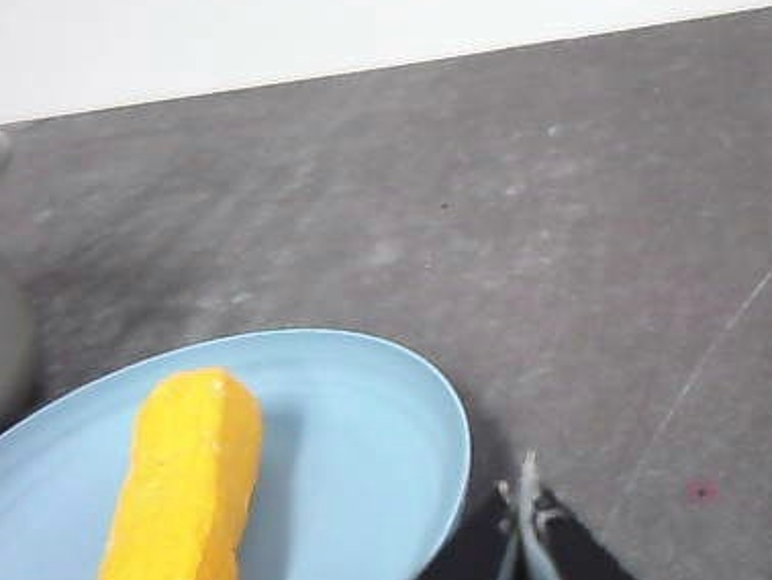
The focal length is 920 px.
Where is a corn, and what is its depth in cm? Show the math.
Pixel: (176, 525)
Edge pixels: (114, 512), (239, 542)
Apparent size = sqrt((239 - 114)^2 + (542 - 512)^2) = 129 px
Real size: about 4.0 cm
Depth = focal length * real size / apparent size = 920 * 4.0 / 129 = 28.5 cm
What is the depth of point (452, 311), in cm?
41.8
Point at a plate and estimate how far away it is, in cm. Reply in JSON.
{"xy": [364, 436], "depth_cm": 34.5}
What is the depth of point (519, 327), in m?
0.396
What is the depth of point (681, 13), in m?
0.717
